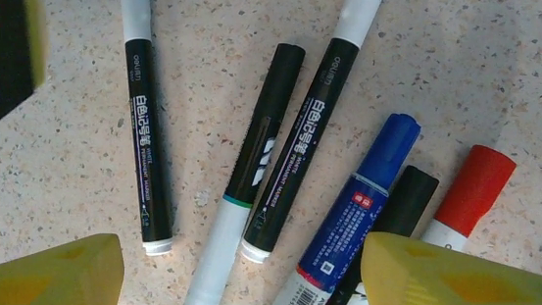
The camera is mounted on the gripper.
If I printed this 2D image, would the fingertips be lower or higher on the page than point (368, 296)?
Higher
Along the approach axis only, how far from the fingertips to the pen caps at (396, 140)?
Approximately 79 mm
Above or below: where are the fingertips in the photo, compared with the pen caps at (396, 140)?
Below
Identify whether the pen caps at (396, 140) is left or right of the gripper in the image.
Right
